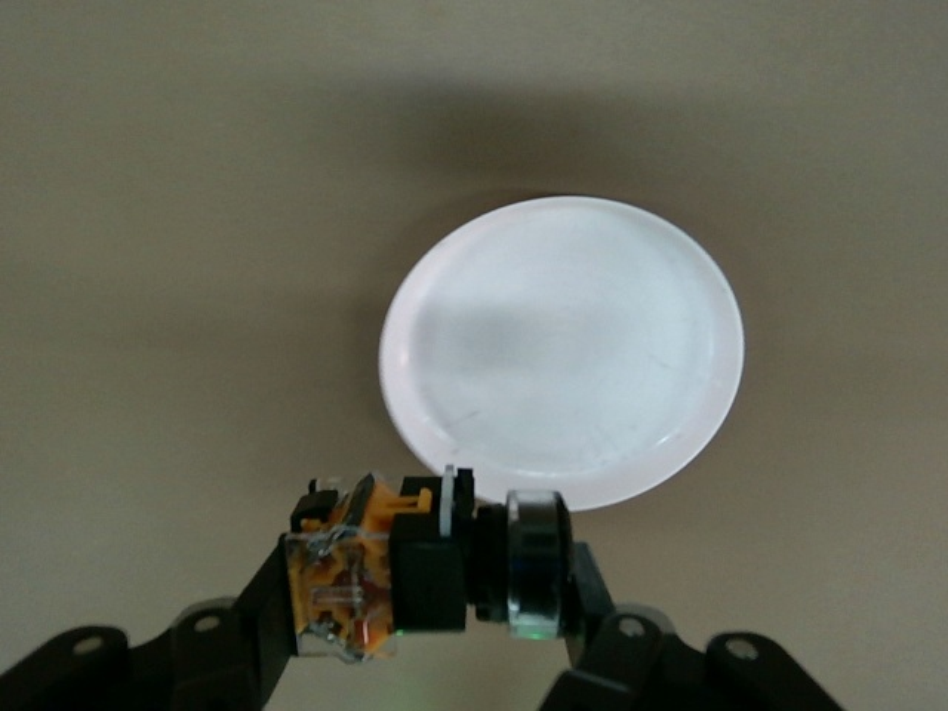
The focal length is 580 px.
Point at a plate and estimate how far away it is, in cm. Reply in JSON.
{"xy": [560, 354], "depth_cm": 30.8}
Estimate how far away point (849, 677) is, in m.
0.423
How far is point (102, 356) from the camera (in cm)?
32.3
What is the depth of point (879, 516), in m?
0.352
